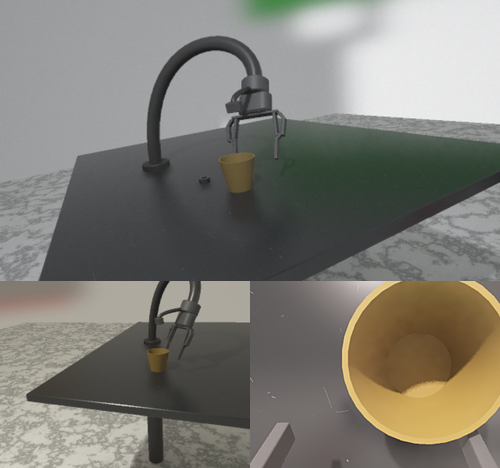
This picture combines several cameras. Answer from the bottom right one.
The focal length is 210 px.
1. Please say whether the cup at (429,356) lies to the right of the robot's hand. (Y/N)
Y
2. How much more forward travel do the fingers need to be level with the cup at (429,356)? Answer in inches.
2.6 inches or so.
